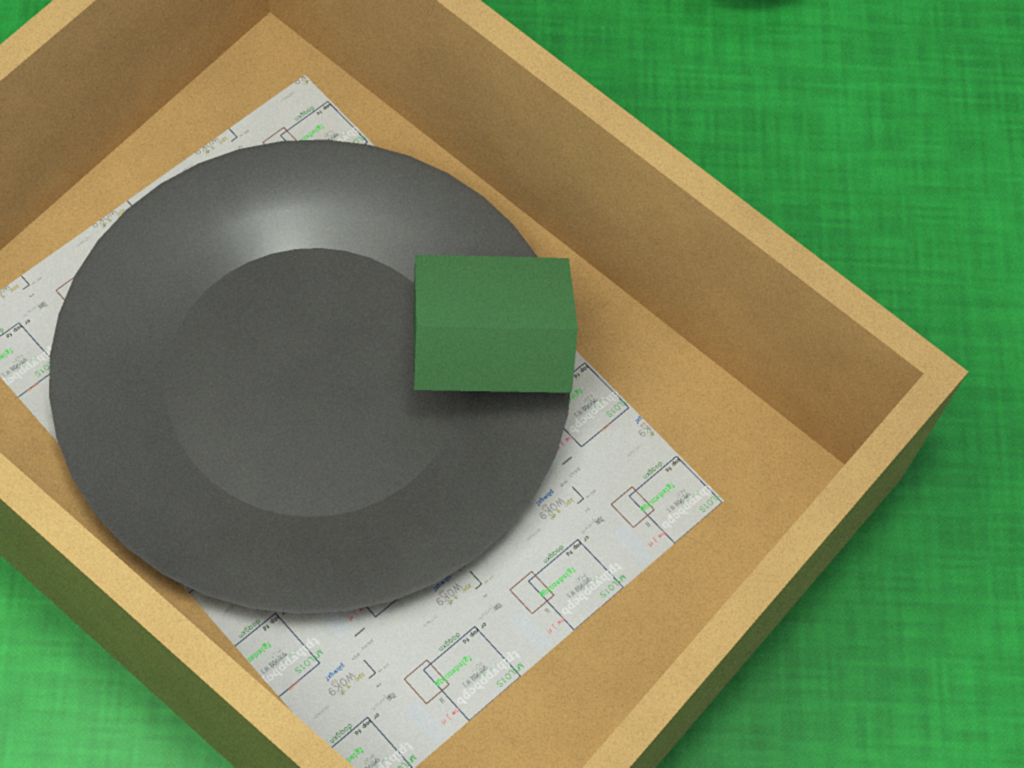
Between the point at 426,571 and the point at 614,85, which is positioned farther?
the point at 614,85

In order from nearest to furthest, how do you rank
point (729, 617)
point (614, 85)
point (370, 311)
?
point (729, 617) < point (370, 311) < point (614, 85)

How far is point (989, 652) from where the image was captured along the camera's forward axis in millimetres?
922

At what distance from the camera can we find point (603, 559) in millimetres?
926

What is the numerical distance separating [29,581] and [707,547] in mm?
302

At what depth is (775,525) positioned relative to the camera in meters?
0.938

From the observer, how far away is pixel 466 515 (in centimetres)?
91.5

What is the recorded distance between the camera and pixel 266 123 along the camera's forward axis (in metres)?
1.008

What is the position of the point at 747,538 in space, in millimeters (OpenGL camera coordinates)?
(107, -70, -935)

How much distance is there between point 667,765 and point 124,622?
0.246 meters

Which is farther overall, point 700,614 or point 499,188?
point 499,188

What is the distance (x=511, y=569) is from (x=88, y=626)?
18.6 cm

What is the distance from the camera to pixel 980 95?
3.422ft

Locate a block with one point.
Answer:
(493,324)

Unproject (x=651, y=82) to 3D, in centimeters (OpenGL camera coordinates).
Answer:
(7.0, 15.1, -103.4)

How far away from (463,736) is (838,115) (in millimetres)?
369

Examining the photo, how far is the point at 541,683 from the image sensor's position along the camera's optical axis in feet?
2.957

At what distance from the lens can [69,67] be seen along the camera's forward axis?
2.994 feet
